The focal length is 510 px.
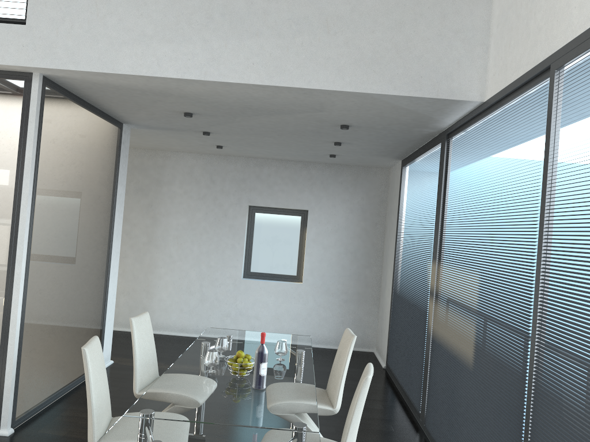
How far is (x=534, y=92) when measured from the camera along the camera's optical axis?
288 cm

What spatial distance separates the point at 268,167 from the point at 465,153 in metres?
3.91

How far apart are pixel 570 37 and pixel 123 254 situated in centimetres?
654

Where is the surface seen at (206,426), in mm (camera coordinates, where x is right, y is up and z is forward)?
(-410, -955, 2368)

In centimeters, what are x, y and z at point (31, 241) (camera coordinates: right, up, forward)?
(-202, -16, 393)

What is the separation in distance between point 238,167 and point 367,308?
9.24 feet

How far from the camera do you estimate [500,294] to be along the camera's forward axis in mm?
3079

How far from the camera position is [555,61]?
261 cm

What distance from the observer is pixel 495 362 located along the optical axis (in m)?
3.08

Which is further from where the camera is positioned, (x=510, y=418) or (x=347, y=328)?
(x=347, y=328)

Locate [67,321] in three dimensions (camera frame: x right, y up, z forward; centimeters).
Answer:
(-207, -91, 465)

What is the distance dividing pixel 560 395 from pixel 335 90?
2372 millimetres

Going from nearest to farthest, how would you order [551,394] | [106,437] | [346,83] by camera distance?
[106,437], [551,394], [346,83]

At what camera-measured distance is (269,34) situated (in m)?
3.66

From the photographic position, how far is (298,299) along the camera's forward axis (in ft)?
24.7

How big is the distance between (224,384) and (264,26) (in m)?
2.46

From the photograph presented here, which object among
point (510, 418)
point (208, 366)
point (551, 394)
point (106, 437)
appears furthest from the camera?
point (208, 366)

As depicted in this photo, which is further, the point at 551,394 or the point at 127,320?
the point at 127,320

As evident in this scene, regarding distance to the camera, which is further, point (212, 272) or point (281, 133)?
point (212, 272)

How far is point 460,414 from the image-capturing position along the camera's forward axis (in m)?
3.59

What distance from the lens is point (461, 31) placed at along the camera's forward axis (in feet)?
12.0

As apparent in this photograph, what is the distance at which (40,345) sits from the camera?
13.7ft

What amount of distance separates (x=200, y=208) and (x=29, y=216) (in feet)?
12.3
